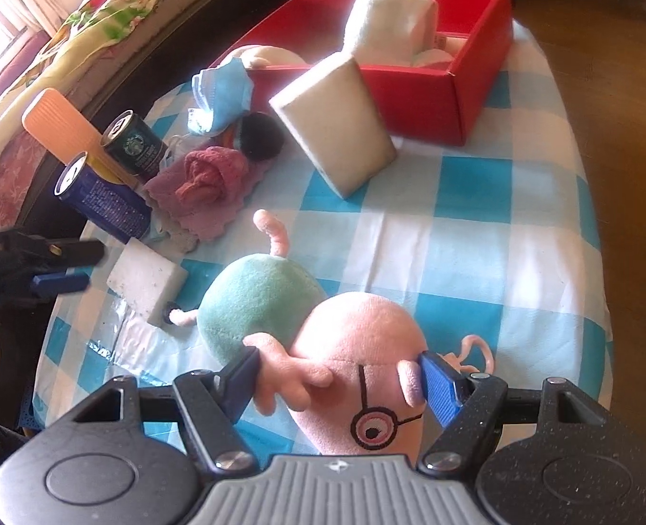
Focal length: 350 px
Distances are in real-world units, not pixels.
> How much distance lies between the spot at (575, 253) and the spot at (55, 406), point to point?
Around 21.5 in.
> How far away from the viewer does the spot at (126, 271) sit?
Around 12.8 in.
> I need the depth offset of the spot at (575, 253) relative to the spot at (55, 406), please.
Around -5.3 in.
